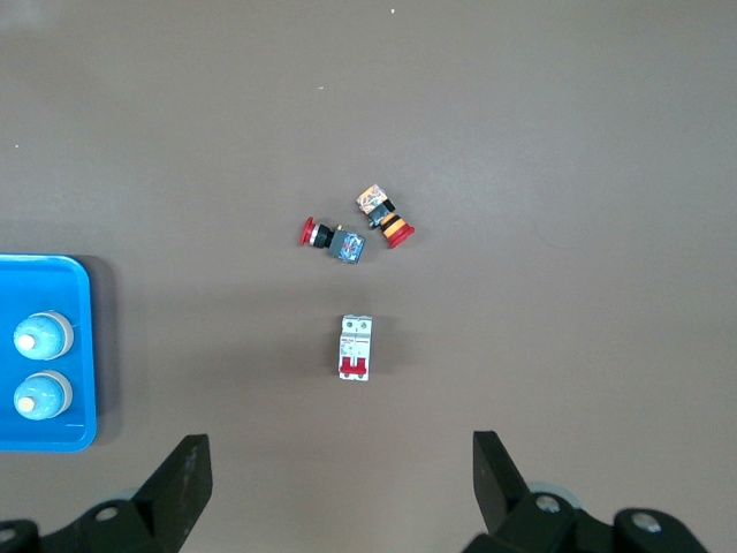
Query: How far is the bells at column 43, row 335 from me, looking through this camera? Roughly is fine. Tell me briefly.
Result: Maybe 22 in.
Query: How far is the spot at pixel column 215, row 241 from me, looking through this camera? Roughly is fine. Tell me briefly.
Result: Maybe 23 in.
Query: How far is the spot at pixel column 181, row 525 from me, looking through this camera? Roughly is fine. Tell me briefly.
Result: Maybe 5 in.
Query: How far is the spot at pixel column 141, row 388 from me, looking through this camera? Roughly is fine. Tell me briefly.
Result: Maybe 24 in.
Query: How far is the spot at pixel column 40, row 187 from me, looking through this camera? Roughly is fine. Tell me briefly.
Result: Maybe 23 in.
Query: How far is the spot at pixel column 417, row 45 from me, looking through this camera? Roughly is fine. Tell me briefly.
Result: Maybe 22 in.
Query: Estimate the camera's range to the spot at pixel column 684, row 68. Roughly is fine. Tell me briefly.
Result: It's about 21 in away.
